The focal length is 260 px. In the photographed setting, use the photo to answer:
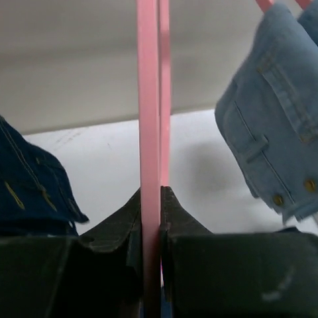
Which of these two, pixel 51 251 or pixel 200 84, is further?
pixel 200 84

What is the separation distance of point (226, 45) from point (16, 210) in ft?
1.72

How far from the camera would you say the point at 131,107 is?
66.5 cm

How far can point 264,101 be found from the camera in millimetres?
323

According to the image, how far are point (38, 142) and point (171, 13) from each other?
428 mm

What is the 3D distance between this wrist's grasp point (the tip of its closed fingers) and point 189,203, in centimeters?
45.2

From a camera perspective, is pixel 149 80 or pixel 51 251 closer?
pixel 51 251

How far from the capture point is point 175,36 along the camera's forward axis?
516 millimetres

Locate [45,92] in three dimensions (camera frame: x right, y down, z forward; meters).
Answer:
(-0.246, -0.145, 0.570)

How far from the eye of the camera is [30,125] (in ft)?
2.12

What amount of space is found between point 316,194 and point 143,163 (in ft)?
0.87

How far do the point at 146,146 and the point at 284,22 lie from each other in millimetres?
296

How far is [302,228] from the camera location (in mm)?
574

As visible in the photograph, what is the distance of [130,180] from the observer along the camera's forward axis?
0.61m

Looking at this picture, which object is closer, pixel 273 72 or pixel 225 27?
pixel 273 72

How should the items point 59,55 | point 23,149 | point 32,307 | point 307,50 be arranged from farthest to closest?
point 59,55 > point 23,149 > point 307,50 > point 32,307

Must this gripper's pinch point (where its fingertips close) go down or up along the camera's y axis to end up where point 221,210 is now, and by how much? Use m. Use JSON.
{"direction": "down", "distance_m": 0.099}

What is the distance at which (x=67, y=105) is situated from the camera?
2.018 feet

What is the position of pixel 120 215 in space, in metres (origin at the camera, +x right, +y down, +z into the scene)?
(-0.015, 0.021, 0.098)

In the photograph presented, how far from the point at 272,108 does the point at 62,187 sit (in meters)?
0.31

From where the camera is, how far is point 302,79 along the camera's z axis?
27.9cm

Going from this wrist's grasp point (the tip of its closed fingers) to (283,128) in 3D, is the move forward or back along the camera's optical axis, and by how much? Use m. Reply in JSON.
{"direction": "forward", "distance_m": 0.153}

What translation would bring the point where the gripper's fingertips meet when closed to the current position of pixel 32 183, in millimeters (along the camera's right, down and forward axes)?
(-142, 10, 147)

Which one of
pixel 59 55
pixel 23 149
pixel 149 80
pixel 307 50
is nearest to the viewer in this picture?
pixel 149 80

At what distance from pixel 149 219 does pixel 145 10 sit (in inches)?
2.81

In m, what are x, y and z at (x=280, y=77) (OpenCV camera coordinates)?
(0.142, -0.094, 0.298)

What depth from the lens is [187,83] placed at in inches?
25.09
